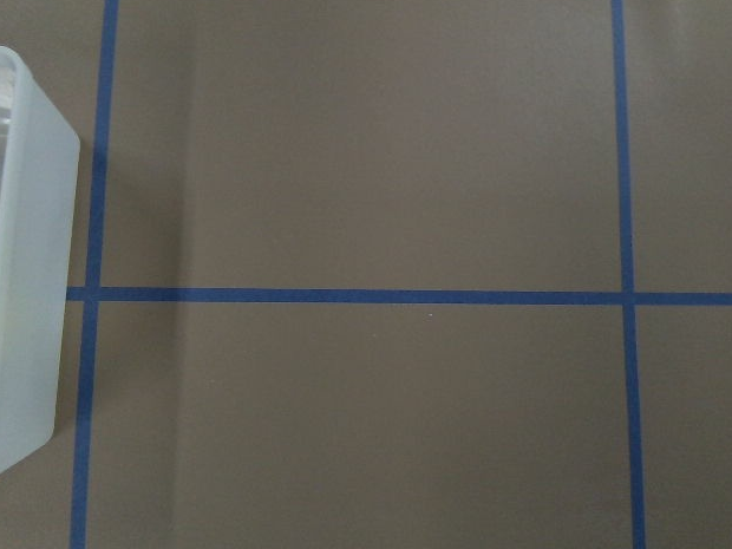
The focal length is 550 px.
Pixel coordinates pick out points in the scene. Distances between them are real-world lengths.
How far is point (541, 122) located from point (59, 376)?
0.406 metres

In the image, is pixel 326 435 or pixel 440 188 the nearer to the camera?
pixel 326 435

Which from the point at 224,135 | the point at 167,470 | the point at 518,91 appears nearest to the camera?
the point at 167,470

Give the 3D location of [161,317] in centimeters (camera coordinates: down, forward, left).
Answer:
(3.0, 39.2, 14.6)

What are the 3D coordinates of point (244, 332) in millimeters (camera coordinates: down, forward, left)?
(42, 397, 87)

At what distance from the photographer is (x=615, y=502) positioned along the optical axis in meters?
0.413

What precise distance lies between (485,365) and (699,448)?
0.183 meters

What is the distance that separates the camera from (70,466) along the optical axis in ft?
1.228

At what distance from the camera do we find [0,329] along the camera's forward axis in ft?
0.961

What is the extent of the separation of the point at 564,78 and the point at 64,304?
41.8 centimetres

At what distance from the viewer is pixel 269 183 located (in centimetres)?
41.1

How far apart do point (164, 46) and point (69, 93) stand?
7.8cm

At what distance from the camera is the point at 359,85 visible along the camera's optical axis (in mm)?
427

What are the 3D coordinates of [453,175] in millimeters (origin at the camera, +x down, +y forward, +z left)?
(-77, 427, -68)

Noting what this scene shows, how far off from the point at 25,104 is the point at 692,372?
49.6 cm

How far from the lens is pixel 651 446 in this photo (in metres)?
0.421

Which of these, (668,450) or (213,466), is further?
(668,450)

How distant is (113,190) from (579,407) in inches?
15.02

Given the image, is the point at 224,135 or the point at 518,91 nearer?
the point at 224,135

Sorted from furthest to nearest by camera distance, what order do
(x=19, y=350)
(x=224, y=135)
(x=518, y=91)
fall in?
(x=518, y=91) > (x=224, y=135) > (x=19, y=350)

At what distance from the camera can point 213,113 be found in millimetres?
412

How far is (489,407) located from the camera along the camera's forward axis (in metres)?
0.410

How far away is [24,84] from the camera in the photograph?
0.304 metres
